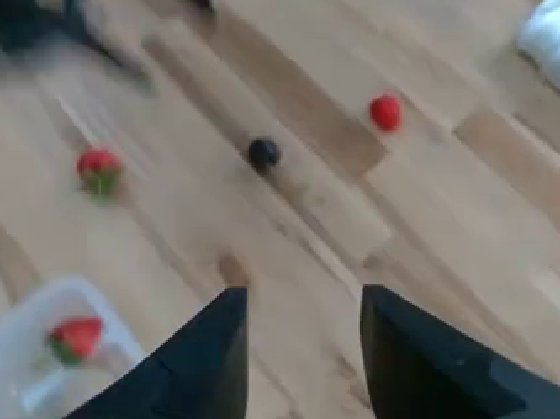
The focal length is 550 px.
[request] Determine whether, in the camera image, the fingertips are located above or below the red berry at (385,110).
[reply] below
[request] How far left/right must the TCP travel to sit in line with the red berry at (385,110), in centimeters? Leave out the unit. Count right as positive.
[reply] 8.5
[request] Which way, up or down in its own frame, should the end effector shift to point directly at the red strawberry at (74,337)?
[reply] down
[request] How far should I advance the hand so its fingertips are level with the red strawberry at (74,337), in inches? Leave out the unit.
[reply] 9.2
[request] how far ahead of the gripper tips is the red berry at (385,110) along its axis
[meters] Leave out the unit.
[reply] 0.328
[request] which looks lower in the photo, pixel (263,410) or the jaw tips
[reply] pixel (263,410)
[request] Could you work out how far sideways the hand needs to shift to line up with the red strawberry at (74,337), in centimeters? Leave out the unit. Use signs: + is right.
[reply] -14.2
